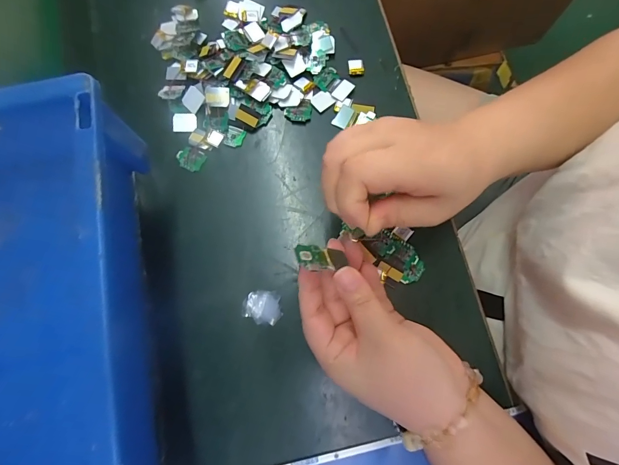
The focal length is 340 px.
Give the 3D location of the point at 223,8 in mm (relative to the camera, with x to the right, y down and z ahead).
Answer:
(-90, -233, 353)

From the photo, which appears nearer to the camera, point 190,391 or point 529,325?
point 529,325

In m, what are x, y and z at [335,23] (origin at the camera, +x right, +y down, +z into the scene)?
(0.027, -0.213, 0.345)

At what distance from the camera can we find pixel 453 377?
8.59 inches

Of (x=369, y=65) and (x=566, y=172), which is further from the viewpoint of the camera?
(x=369, y=65)

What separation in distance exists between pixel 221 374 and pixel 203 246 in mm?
109

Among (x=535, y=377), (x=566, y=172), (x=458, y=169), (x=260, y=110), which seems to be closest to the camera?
(x=458, y=169)

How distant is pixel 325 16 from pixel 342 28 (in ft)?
0.072

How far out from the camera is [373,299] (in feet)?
0.706

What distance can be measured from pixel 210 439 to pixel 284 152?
0.823 ft

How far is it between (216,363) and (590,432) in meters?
0.247

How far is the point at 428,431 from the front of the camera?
0.206 meters

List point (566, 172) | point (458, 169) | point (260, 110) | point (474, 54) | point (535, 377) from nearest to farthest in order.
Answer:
point (458, 169) < point (535, 377) < point (566, 172) < point (260, 110) < point (474, 54)

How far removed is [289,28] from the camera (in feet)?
1.108

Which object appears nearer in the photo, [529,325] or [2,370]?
[2,370]

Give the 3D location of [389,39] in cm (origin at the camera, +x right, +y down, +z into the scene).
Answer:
(8.2, -19.6, 34.5)

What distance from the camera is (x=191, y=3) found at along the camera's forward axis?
1.172ft

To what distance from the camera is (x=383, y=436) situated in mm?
265

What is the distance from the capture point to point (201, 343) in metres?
0.281

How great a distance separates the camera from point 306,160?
318 mm

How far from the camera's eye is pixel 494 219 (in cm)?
34.8

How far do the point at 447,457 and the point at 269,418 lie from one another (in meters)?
0.133

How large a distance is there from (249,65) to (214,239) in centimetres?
16.8
